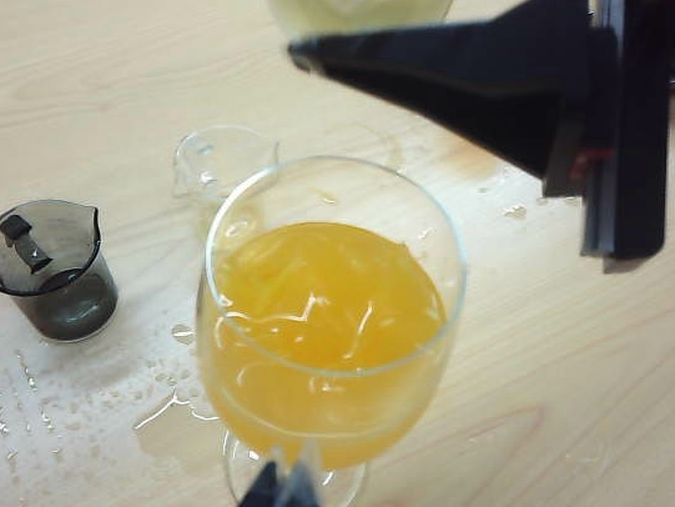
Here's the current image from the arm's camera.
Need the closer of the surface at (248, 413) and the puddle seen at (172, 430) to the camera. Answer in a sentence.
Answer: The nearer one is the surface at (248, 413).
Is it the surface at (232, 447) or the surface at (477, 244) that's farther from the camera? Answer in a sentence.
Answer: The surface at (477, 244) is farther.
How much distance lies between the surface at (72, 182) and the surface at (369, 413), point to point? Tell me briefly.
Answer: 317 mm
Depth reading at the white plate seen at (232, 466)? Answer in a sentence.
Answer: There isn't a white plate in this view.
